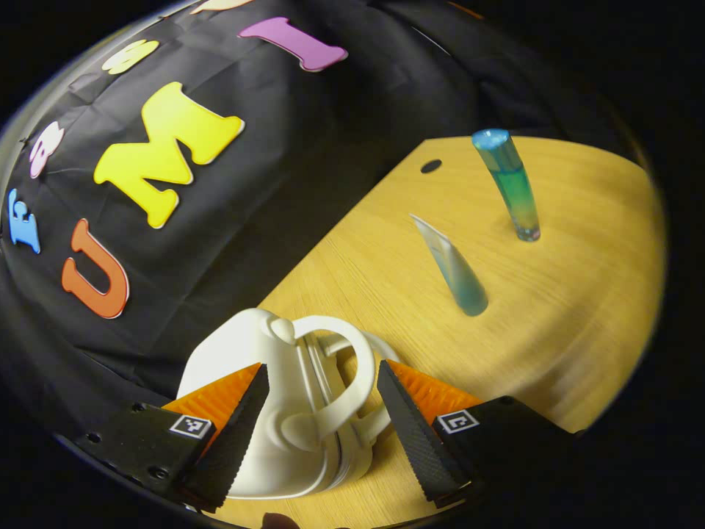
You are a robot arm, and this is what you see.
### How much distance separates the camera from the spot at column 192, row 163, in mm? A rough figure will do.
About 342 mm

### Pick the farther one: the spot at column 182, row 121 or the spot at column 421, row 414.
The spot at column 182, row 121

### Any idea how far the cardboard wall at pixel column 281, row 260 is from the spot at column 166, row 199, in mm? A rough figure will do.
No cardboard wall visible

